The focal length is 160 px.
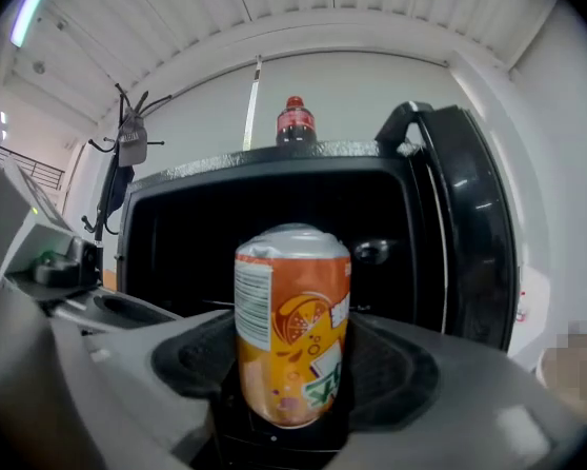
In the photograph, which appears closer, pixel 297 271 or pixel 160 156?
pixel 297 271

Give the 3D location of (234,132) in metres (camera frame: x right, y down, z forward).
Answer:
(-0.362, -0.630, 0.839)

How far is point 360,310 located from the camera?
0.188 m

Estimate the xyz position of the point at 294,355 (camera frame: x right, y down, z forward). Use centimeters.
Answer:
(0.0, 4.9, 5.6)

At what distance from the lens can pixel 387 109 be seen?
2.313ft

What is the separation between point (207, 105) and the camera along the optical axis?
93.5cm

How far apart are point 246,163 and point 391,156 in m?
0.136

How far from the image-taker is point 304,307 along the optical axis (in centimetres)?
5.7

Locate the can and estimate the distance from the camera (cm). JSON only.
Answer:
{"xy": [292, 324], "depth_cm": 5.6}

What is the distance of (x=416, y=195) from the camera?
0.116m

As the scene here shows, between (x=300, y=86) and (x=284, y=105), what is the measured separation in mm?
209

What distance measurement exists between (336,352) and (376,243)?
11.6cm

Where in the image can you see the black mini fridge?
[196,233]

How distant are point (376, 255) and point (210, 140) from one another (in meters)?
1.129

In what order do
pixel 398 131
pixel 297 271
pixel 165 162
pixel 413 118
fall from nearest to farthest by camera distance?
1. pixel 297 271
2. pixel 413 118
3. pixel 398 131
4. pixel 165 162

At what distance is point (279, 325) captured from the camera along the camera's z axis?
0.056 m

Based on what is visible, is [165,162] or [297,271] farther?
[165,162]

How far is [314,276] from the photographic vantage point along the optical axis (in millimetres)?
58

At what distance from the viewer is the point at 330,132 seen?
0.735 m
